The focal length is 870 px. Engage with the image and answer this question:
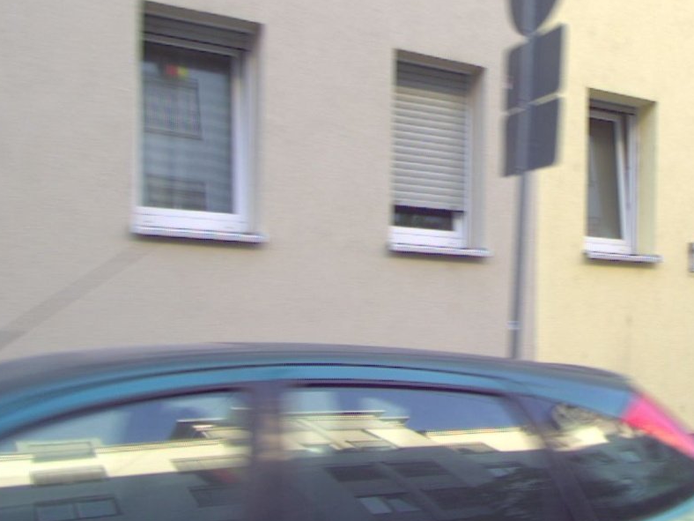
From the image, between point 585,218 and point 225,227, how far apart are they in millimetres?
3334

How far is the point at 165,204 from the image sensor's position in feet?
20.1

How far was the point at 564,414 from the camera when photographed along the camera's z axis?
2.16 metres

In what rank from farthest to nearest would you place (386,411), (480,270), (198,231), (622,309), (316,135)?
(622,309)
(480,270)
(316,135)
(198,231)
(386,411)

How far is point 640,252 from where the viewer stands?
7.32 metres

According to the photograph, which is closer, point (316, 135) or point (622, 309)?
point (316, 135)

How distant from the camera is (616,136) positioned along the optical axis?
7.95 metres

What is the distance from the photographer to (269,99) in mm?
6100

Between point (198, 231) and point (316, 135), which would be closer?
point (198, 231)

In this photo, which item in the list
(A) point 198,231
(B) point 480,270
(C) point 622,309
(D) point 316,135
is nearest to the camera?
(A) point 198,231

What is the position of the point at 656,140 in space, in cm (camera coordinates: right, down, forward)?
(275, -103, 750)

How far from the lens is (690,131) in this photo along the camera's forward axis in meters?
7.67

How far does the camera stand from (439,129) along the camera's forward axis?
271 inches

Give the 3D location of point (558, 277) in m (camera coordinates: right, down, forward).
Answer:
(1.76, 0.13, 7.03)

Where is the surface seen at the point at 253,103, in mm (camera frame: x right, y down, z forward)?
(-613, -1008, 6080)

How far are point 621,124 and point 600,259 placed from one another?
1509mm

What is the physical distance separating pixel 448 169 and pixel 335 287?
1.44m

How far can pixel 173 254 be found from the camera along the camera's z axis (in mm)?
5789

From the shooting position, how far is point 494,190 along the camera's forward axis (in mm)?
6767

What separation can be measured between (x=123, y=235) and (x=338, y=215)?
146 centimetres

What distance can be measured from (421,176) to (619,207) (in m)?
2.13

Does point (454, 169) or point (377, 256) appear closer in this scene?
point (377, 256)

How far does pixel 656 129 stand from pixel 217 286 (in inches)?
164
